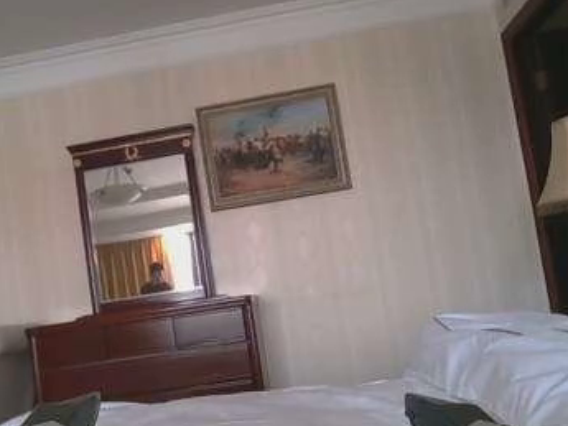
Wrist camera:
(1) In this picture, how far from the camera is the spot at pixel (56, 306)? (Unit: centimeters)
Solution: about 357.1 cm
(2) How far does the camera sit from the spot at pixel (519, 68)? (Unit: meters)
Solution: about 3.572 m
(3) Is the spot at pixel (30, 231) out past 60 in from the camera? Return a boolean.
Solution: true
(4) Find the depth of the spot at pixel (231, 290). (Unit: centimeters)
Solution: about 357.6 cm
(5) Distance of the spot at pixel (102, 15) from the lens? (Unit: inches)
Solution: about 135.5 in
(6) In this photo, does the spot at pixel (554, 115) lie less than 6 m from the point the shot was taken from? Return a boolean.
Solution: true
